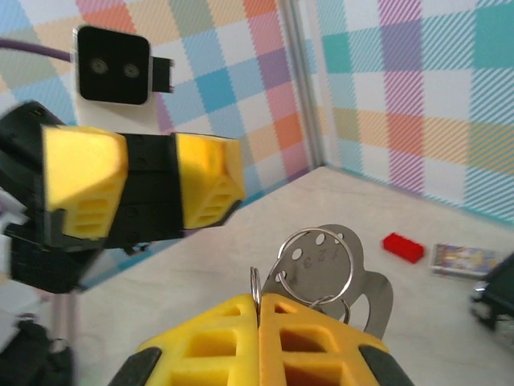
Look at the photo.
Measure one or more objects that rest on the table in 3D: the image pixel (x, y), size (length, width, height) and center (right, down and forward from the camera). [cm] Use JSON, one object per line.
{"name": "red toy brick", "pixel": [412, 252], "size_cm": [6.2, 3.1, 2.3], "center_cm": [25.1, 9.6, 54.2]}

